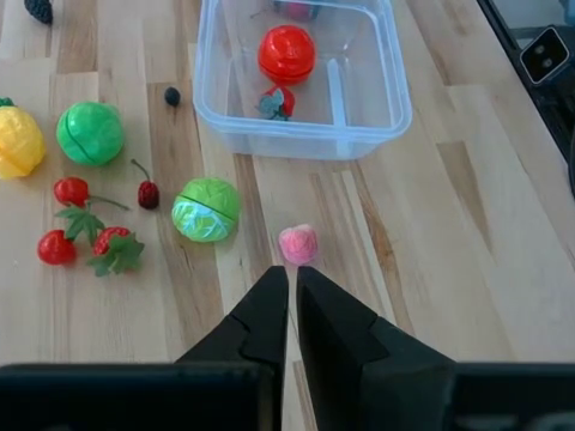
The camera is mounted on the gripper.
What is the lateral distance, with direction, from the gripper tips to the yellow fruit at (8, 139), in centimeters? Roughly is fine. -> Roughly 20 cm left for the yellow fruit at (8, 139).
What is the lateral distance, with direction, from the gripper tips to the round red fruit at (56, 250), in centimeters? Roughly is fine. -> Roughly 16 cm left for the round red fruit at (56, 250).
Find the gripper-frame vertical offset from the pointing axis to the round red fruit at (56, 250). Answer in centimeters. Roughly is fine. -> The gripper's vertical error to the round red fruit at (56, 250), expressed in its own frame, is 6 cm down.
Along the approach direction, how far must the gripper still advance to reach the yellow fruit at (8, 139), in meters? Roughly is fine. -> 0.19 m more.
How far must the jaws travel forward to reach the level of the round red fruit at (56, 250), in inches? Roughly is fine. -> 6 in in the pointing direction.
